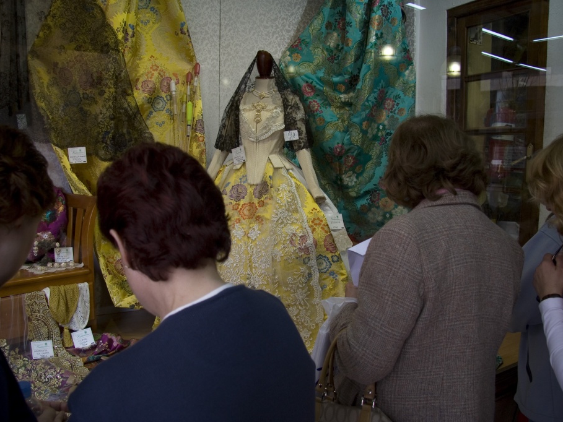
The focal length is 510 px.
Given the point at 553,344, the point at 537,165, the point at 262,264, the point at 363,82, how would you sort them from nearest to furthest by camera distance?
1. the point at 553,344
2. the point at 537,165
3. the point at 262,264
4. the point at 363,82

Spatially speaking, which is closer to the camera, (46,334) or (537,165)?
(537,165)

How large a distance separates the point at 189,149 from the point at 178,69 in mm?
485

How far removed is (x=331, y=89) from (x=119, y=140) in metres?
1.26

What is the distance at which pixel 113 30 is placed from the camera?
2.68 m

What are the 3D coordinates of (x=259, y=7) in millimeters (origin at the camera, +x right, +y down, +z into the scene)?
(-136, -1282, 3172)

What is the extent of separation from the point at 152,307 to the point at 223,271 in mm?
1605

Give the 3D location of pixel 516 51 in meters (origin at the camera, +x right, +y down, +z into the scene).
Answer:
(1.18, -0.80, 2.54)

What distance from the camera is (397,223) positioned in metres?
1.12

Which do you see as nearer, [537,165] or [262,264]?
[537,165]

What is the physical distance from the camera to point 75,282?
260cm

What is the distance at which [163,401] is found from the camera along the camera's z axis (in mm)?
648

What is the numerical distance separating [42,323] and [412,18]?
2.65 metres

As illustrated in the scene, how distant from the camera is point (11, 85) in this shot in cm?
246

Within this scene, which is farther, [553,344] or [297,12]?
[297,12]

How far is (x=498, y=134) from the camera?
2.65 metres

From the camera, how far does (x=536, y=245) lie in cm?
151

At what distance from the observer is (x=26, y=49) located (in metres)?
2.52

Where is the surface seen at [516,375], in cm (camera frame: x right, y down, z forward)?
(97, 68, 209)

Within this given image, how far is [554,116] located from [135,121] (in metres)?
2.13

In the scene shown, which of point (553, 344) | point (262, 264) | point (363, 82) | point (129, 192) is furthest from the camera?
point (363, 82)

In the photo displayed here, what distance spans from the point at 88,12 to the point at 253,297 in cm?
242

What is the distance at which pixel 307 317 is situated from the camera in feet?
7.88
